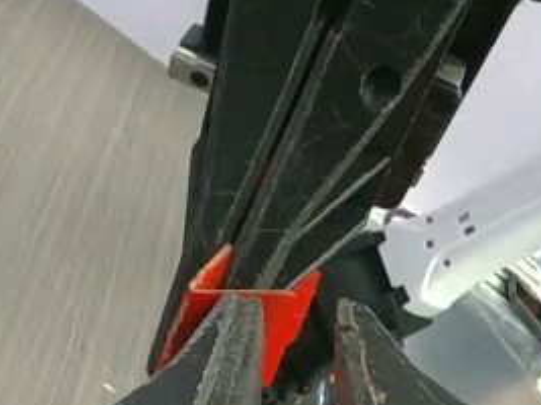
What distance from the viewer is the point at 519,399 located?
0.907 m

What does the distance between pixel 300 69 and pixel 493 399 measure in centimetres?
77.8

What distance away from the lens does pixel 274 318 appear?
0.624 feet

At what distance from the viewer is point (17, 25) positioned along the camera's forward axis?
66.6 centimetres

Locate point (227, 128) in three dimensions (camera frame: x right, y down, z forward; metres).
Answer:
(-0.009, -0.016, 0.173)

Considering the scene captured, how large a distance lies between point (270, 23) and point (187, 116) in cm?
60.2

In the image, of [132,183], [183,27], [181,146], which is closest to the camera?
[132,183]

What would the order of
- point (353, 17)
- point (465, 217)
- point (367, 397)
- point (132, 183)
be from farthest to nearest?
1. point (132, 183)
2. point (465, 217)
3. point (353, 17)
4. point (367, 397)

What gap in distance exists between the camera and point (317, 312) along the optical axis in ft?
2.003

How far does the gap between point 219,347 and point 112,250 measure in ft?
1.666

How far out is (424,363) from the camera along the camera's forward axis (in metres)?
0.808

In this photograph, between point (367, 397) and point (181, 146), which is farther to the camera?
point (181, 146)

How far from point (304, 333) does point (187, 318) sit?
0.459m

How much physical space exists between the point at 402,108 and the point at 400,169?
0.080ft

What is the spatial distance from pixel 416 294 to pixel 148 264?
213 millimetres

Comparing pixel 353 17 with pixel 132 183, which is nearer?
pixel 353 17

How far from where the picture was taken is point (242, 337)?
0.117 metres

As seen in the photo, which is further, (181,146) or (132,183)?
(181,146)

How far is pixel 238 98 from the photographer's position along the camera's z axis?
0.565ft

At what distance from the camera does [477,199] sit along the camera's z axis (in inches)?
21.24

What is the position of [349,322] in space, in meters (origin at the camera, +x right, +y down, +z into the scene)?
(0.012, 0.019, 0.122)

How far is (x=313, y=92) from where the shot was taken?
6.67 inches

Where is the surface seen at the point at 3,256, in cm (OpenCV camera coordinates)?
(-17.7, 3.6, 53.6)
